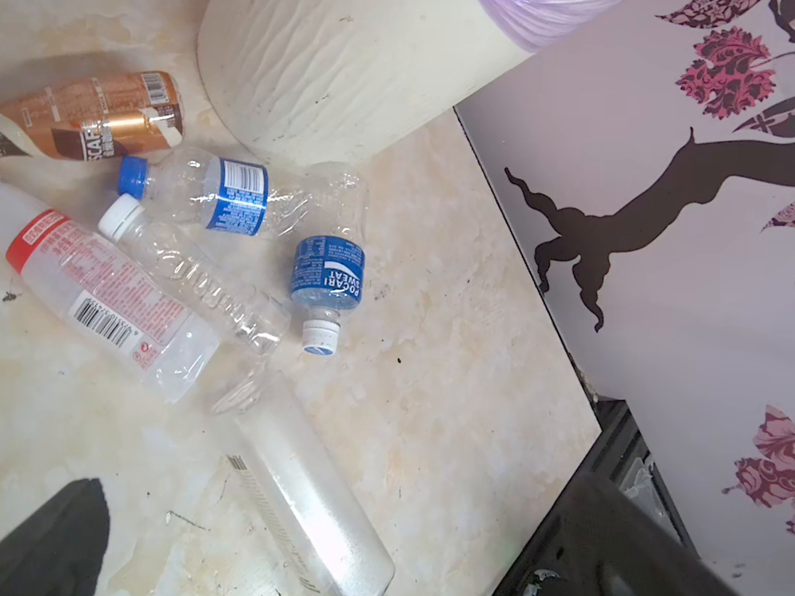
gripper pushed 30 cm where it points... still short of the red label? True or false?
false
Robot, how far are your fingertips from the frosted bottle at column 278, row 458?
about 27.2 cm
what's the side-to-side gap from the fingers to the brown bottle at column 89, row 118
16.8 cm left
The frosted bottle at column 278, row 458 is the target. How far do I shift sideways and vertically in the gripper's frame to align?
3.5 cm left; 20.1 cm down
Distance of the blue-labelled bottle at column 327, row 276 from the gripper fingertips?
about 31.7 cm
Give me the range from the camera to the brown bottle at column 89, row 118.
about 34.4 cm
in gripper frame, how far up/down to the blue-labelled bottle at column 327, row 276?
12.9 cm down
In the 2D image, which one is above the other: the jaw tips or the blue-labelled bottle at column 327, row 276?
the blue-labelled bottle at column 327, row 276
